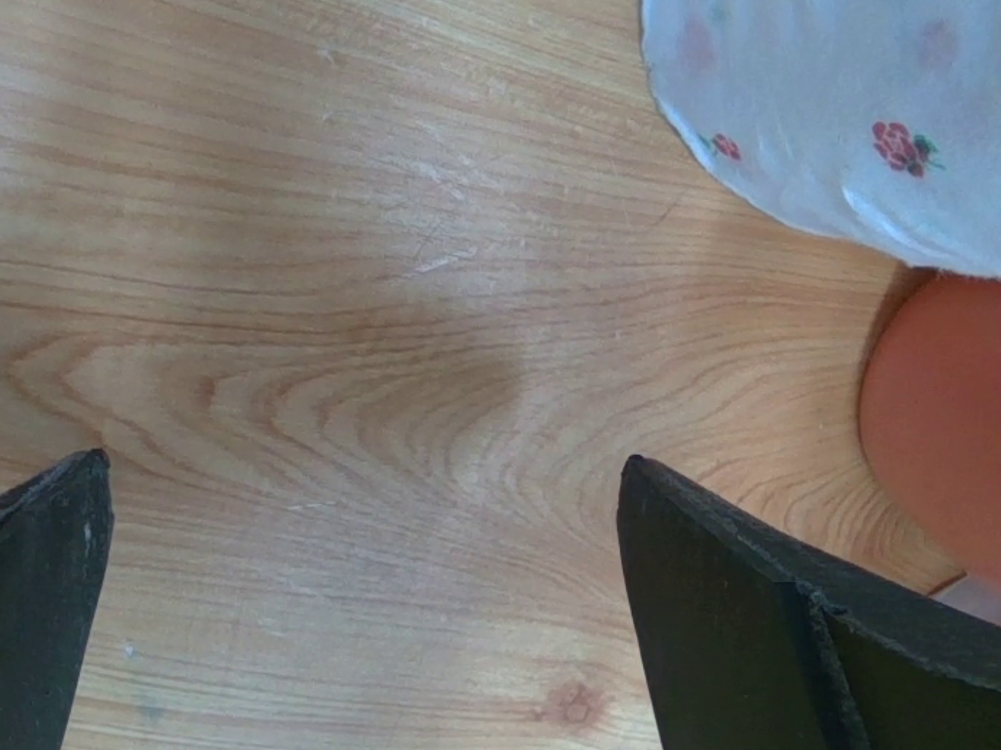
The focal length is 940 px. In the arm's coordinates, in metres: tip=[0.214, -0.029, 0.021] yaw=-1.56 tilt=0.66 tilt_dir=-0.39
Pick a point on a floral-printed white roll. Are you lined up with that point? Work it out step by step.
Floral-printed white roll: pixel (964, 9)
Spot straight below the gripper: (337, 445)
Error right in the picture ~ 0.054 m
Error up in the picture ~ 0.069 m
Picture right, in the arm's axes = (cos(yaw), sin(yaw)) = (cos(-1.56), sin(-1.56)) = (0.011, -1.000)
Picture up, in the arm's axes = (-sin(yaw), cos(yaw)) = (1.000, 0.011)
Move = error right * picture right + error up * picture up = 0.054 * (0.011, -1.000) + 0.069 * (1.000, 0.011) = (0.070, -0.053) m
New position = tip + move = (0.214, -0.029) + (0.070, -0.053) = (0.284, -0.082) m
Distance to move = sqrt(0.070**2 + (-0.053)**2) = 0.088 m
Lined up (within 0.02 m)? 0.088 >= 0.02, so no
